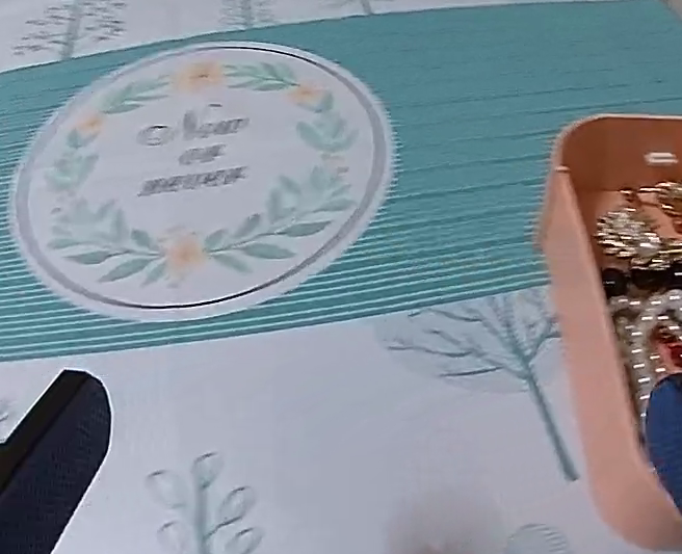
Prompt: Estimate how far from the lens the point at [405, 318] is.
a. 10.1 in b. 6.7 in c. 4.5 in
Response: a. 10.1 in

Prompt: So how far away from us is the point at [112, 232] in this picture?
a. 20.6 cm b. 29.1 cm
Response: b. 29.1 cm

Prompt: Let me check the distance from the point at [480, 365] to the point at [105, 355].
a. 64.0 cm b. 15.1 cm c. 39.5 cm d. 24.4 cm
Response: b. 15.1 cm

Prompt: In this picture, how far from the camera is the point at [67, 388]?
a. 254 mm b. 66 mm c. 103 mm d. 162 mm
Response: c. 103 mm

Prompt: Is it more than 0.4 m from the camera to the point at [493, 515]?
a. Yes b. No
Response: b. No

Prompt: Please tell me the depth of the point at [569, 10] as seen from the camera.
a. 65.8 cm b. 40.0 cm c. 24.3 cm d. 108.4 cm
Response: b. 40.0 cm

